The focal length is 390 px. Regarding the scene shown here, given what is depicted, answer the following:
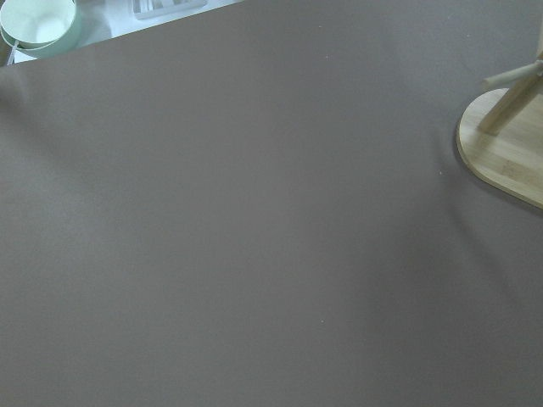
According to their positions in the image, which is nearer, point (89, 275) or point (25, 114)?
point (89, 275)

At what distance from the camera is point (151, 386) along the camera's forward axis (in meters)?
0.427

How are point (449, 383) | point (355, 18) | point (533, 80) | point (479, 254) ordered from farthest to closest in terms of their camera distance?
point (355, 18) → point (479, 254) → point (449, 383) → point (533, 80)

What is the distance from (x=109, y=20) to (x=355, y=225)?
22.05 inches

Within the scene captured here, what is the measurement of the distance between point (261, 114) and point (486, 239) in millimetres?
305

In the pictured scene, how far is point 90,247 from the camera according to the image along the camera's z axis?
18.83 inches

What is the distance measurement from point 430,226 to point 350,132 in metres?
0.148

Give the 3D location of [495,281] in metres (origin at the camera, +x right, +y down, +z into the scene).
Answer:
(0.244, 0.082, 0.429)

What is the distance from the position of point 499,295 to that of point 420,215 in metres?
0.117

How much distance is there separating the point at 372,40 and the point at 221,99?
0.716ft

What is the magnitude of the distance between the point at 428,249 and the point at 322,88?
0.789ft

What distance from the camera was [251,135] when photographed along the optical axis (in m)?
0.503

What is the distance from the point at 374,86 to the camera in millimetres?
508

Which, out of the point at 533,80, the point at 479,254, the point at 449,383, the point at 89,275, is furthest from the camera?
the point at 89,275

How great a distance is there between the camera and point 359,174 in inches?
18.74

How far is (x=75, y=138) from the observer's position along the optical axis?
1.718 feet

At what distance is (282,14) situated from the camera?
1.812 ft

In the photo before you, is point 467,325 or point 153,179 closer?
point 467,325

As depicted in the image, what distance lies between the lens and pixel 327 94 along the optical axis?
0.510m

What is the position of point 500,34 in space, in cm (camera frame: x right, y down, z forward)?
(29.9, -22.5, 51.4)

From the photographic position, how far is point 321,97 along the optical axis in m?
0.510

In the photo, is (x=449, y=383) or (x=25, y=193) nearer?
(x=449, y=383)

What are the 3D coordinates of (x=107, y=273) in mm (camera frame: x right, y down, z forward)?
(-195, 80, 467)
